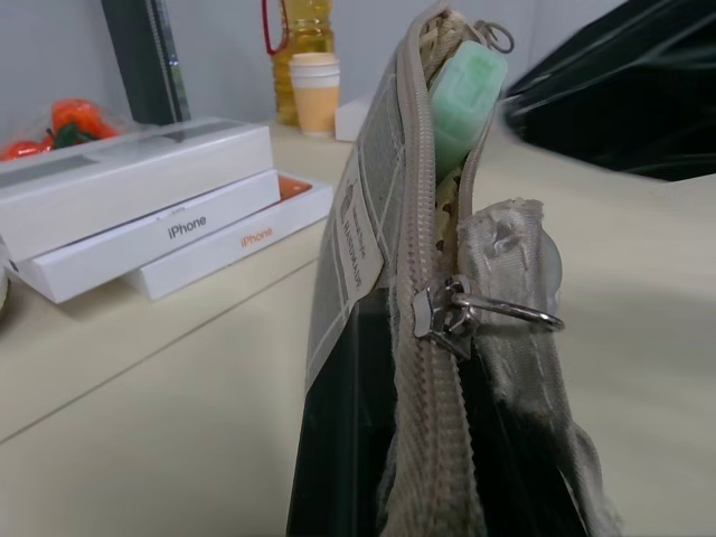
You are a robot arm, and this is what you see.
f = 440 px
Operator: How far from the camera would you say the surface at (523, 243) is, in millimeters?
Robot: 67 mm
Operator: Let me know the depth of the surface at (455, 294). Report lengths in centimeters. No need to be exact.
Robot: 6 cm
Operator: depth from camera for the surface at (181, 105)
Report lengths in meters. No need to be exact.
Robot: 0.79 m
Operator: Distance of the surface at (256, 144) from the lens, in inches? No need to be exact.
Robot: 13 in
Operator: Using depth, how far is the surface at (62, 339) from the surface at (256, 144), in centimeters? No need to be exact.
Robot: 18 cm
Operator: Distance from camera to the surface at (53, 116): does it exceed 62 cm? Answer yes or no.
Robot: no
